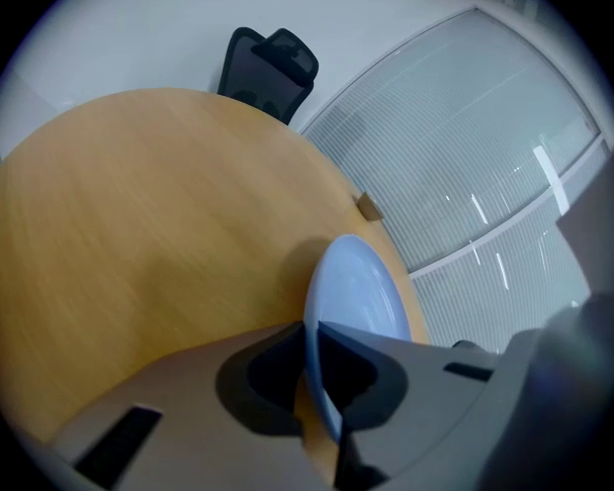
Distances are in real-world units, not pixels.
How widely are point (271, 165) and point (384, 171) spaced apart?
0.677 meters

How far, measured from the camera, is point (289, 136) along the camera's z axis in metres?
0.374

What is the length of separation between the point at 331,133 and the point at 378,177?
399 millimetres

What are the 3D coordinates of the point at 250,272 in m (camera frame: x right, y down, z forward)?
(-0.045, 0.021, 0.115)

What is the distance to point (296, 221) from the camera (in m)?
0.194

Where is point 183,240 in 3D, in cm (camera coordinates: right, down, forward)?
(-8.5, -0.4, 8.8)

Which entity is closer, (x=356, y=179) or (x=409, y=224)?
(x=409, y=224)

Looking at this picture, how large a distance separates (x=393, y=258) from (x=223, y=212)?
565 millimetres

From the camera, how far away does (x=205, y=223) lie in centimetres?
10.7

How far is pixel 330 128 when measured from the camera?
78.5 cm

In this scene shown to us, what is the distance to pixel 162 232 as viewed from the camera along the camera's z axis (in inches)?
3.11

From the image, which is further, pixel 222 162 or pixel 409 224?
pixel 409 224

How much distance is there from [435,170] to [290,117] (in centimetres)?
79.0

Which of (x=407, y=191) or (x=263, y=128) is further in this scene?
(x=407, y=191)

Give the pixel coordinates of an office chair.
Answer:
[269, 67]

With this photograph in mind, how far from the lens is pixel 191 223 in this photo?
0.098m

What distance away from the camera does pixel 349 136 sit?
2.405 feet

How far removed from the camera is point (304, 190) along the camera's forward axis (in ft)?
0.847
